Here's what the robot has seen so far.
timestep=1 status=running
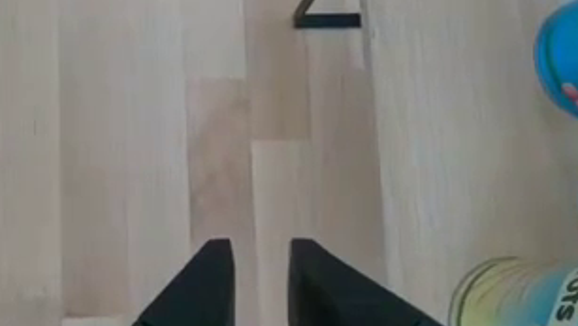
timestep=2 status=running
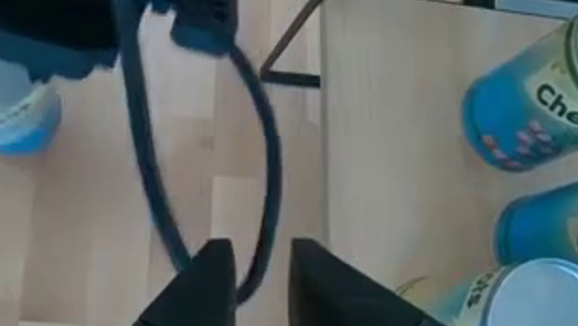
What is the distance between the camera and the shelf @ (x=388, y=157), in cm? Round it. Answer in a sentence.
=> I'd estimate 39 centimeters.
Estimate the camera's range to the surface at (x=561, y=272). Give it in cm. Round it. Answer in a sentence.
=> It's about 29 centimeters away.
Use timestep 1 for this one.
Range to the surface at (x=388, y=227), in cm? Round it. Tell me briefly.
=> Depth: 32 centimeters.
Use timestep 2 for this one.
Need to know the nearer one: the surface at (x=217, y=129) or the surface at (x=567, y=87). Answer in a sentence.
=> Pretty sure it's the surface at (x=567, y=87).
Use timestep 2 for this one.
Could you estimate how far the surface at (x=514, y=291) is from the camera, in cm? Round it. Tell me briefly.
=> Somewhere near 28 centimeters.
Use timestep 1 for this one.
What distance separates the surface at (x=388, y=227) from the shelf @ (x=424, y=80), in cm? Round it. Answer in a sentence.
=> I'd say 8 centimeters.
